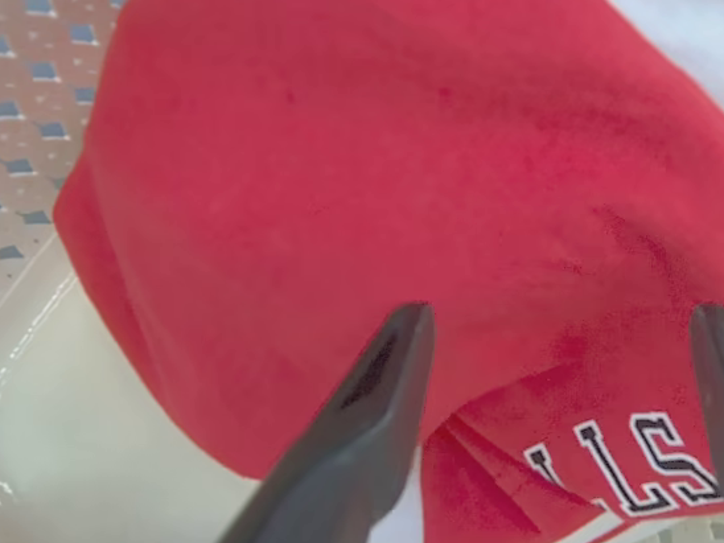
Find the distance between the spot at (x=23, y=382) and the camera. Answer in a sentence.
The spot at (x=23, y=382) has a depth from the camera of 0.205m.
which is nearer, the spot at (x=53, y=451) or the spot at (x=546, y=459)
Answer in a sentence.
Measured from the camera, the closer of the spot at (x=53, y=451) and the spot at (x=546, y=459) is the spot at (x=546, y=459).
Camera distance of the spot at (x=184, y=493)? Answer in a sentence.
The z-distance from the camera to the spot at (x=184, y=493) is 0.207m.
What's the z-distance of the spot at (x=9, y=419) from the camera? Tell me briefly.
The spot at (x=9, y=419) sits 0.206m from the camera.
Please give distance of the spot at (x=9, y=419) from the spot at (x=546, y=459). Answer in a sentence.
The straight-line distance between the spot at (x=9, y=419) and the spot at (x=546, y=459) is 0.154m.
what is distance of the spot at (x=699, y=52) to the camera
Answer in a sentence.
In camera coordinates, the spot at (x=699, y=52) has a depth of 0.090m.
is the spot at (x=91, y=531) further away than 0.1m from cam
Yes
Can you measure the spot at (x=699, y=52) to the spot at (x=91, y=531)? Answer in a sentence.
A straight line from the spot at (x=699, y=52) to the spot at (x=91, y=531) would be 0.204m long.
